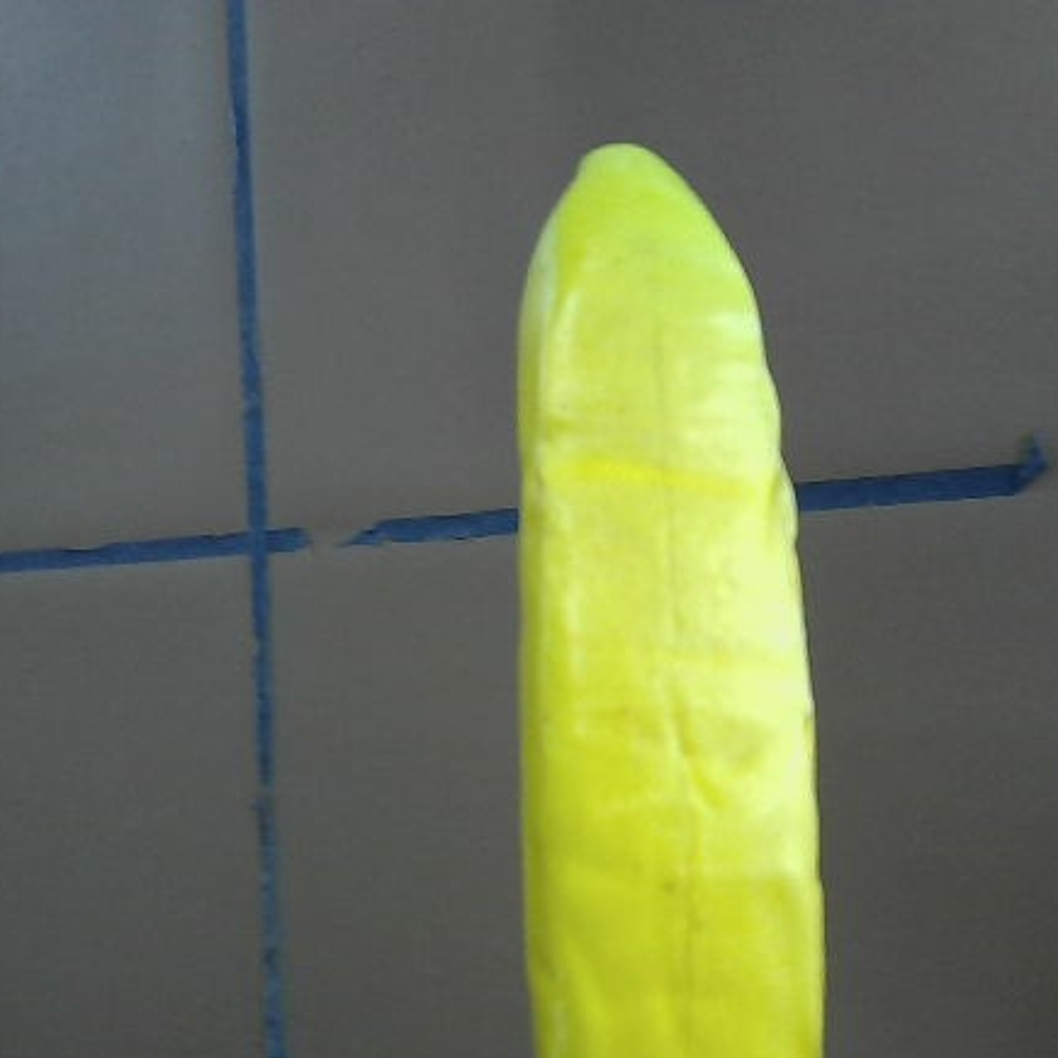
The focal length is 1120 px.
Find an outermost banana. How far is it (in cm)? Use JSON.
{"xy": [674, 893], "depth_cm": 11.9}
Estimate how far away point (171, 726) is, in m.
0.500
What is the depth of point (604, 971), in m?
0.119
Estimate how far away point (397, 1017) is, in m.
0.451
